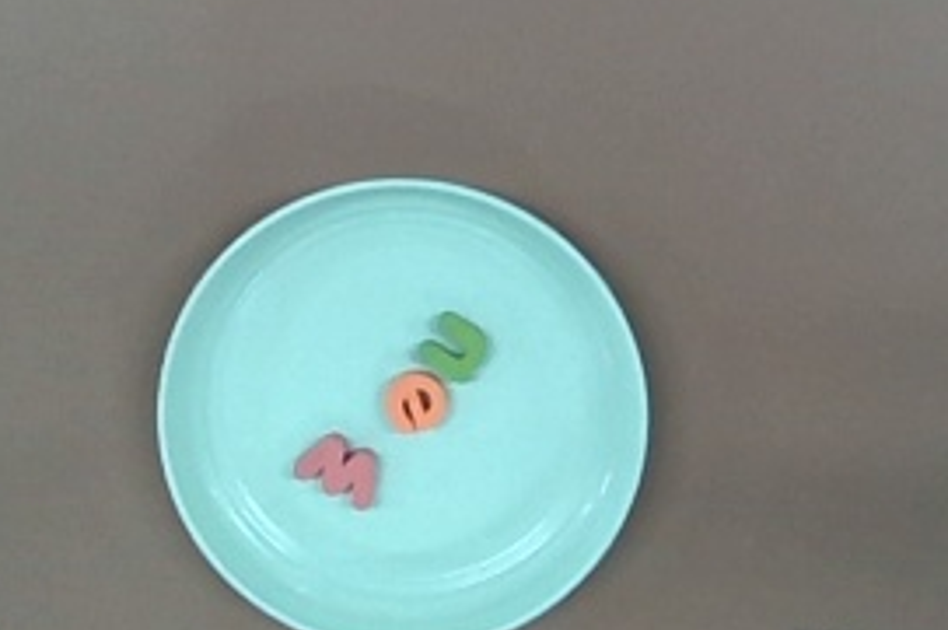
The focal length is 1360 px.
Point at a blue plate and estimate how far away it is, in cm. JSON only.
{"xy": [505, 502], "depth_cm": 57.2}
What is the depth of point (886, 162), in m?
0.560
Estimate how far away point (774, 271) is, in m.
0.565
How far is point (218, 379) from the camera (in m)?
0.562
